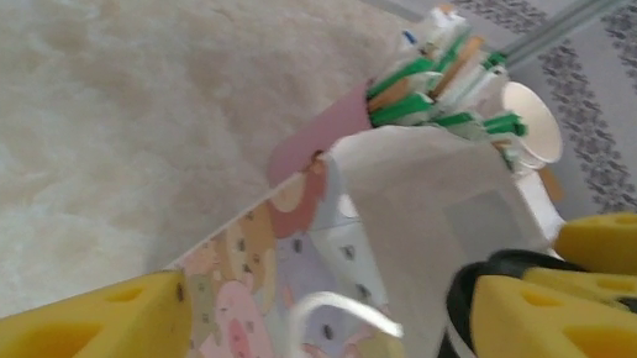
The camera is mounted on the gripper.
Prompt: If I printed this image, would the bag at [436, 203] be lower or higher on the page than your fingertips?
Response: higher

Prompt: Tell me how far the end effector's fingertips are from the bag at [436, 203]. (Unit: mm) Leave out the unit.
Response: 204

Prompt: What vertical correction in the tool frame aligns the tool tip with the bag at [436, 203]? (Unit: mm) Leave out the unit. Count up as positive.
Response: -98

